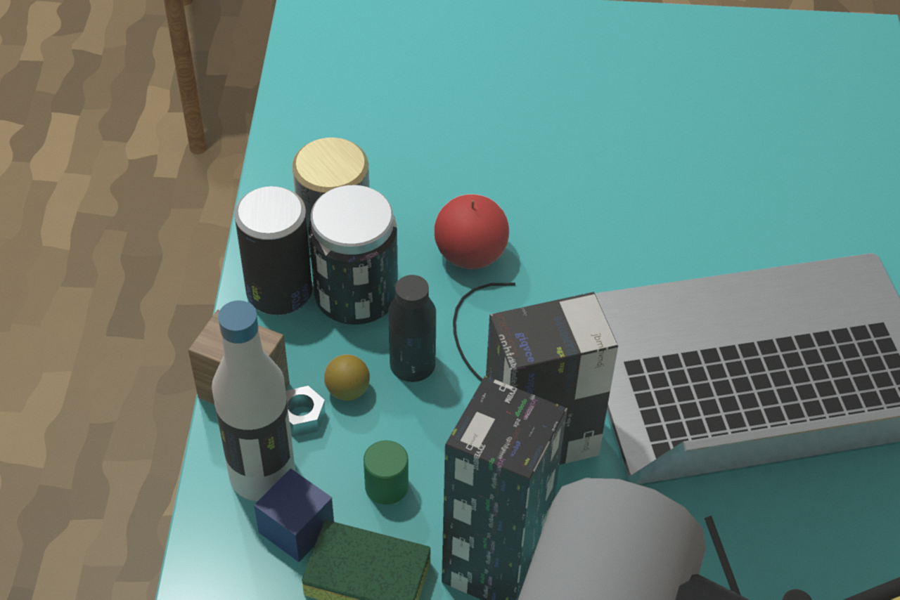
<question>From the camera's point of view, is the sponge at (364, 565) more than 0.87 m away? Answer yes or no.</question>
<answer>yes</answer>
<question>What is the distance between the camera and point (299, 276)? In m, please.</question>
<answer>The camera is separated from point (299, 276) by 1.40 m.</answer>
<question>How distant is the ball at (346, 377) from the bottle at (250, 405)? In m, please.</question>
<answer>Between the bottle at (250, 405) and the ball at (346, 377), the distance is 0.17 m.</answer>
<question>Depth estimate for point (587, 372), please. In m, please.</question>
<answer>Looking through the camera, point (587, 372) is about 1.22 m away.</answer>
<question>Need depth of the ball at (346, 377) from the camera. In m, please.</question>
<answer>From the viewpoint of this photo, the ball at (346, 377) is 1.34 m away.</answer>
